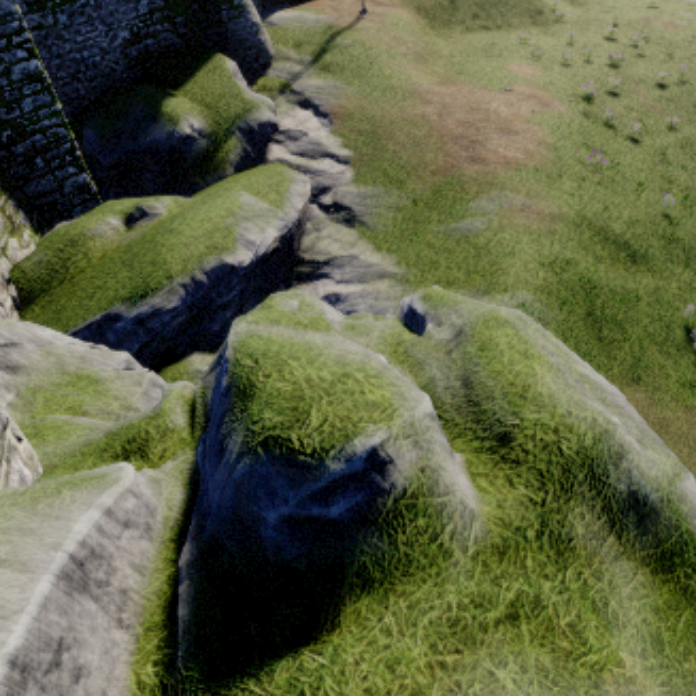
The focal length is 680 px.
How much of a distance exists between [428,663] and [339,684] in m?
0.40

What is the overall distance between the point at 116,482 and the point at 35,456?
88.9 inches

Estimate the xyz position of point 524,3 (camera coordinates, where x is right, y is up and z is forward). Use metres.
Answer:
(9.67, 19.08, 34.06)

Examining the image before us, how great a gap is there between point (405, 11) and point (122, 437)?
3195 cm

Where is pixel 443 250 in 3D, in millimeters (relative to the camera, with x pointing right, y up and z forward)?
(2860, 2935, 19800)

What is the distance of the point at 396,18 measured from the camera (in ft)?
104

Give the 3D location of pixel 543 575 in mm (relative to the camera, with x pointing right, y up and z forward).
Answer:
(1062, -1176, 3791)

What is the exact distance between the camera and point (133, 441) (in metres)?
7.17

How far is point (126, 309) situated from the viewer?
16.9 meters

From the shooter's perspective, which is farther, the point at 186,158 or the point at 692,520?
the point at 186,158

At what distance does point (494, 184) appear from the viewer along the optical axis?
21247mm

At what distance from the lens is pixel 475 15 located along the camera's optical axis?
33.6 meters

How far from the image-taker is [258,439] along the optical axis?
369 cm

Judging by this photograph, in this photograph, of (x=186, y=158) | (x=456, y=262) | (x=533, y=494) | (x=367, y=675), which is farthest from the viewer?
(x=186, y=158)

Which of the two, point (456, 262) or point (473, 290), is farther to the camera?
point (456, 262)

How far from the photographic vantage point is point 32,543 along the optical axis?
400cm

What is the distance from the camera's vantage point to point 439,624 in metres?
3.45

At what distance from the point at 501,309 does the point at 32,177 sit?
18.2 metres

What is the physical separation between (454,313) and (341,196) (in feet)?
56.6

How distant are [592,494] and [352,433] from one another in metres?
1.65

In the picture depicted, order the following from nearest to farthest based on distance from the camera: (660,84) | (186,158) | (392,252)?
(392,252) → (186,158) → (660,84)

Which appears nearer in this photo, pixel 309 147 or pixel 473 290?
pixel 473 290

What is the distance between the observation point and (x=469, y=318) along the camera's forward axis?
6369 millimetres
